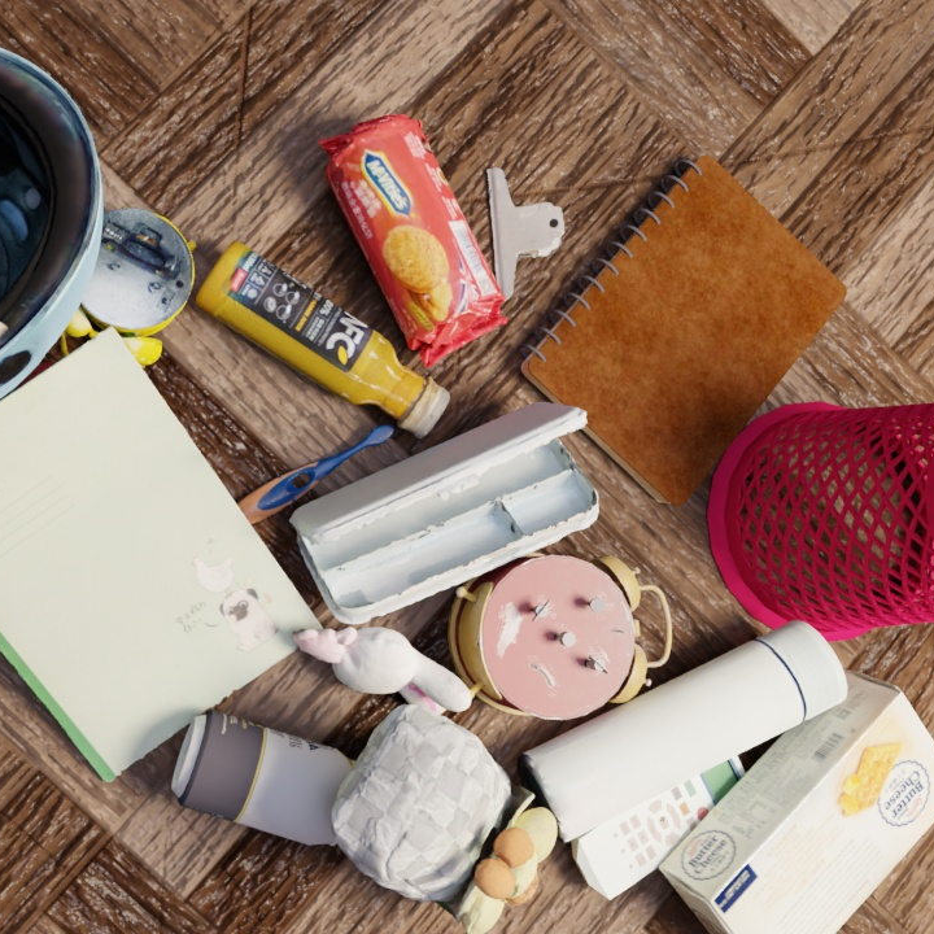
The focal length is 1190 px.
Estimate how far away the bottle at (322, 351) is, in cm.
83.1
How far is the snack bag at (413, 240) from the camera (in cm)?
84.1
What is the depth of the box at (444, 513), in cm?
80.1
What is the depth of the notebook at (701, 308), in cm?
89.5
